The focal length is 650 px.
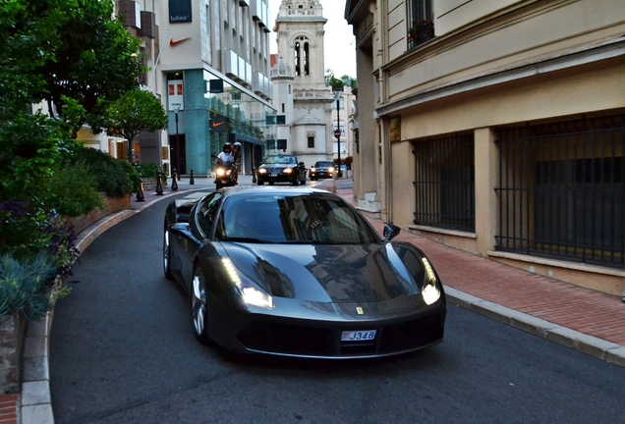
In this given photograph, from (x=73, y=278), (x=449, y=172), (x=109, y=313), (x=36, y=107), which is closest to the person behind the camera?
(x=109, y=313)

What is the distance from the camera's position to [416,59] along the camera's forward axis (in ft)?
43.0

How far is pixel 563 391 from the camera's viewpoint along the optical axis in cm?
477

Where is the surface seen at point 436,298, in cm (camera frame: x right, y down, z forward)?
(99, 69, 518)

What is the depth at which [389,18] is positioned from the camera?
585 inches

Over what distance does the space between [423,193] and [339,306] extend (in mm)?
9009

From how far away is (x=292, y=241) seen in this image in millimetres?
5863

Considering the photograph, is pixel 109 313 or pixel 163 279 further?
pixel 163 279

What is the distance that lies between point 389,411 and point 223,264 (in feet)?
6.07

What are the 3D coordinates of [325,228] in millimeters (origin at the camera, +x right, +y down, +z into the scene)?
(127, 156, 6234)

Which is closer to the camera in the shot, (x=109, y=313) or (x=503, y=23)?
(x=109, y=313)

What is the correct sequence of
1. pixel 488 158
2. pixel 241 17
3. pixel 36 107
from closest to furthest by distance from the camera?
pixel 488 158 → pixel 36 107 → pixel 241 17

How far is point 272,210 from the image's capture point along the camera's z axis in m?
6.34

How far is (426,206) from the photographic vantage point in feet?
43.4

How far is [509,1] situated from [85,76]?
11.0 m

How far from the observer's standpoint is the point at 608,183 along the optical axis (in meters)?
8.54

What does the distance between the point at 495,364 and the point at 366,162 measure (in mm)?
14397

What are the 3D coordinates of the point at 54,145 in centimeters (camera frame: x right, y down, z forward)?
(-215, -55, 541)

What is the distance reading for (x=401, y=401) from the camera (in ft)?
14.3

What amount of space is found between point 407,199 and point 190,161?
38862 millimetres

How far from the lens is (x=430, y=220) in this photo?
13.1m

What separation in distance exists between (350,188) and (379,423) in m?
28.1

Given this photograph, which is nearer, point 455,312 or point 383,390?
point 383,390
